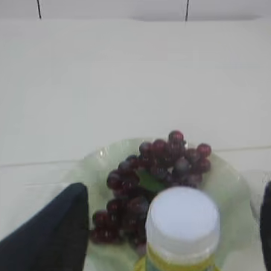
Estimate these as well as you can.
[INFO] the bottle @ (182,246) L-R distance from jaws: right by 0.5cm
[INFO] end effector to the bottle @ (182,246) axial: 4.9cm
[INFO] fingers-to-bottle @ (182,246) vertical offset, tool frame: down by 5.9cm
